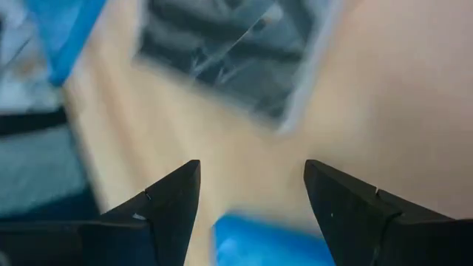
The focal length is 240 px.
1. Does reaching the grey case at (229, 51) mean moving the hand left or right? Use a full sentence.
To center on the grey case at (229, 51), the arm must translate left.
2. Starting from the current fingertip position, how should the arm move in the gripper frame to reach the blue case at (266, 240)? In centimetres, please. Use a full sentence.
Along the gripper's own axes, the blue case at (266, 240) is offset from the fingertips by 0.5 cm right, 3.9 cm down and 0.0 cm back.
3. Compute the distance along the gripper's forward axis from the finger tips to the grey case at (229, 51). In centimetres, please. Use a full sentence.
Along the tool axis, the grey case at (229, 51) sits beyond the tool tip by 4.3 cm.
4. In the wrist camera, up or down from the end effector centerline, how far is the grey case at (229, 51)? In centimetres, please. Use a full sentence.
The up/down offset of the grey case at (229, 51) from the tool axis, in the tool frame, is 5.2 cm up.
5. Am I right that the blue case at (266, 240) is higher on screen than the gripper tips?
No.
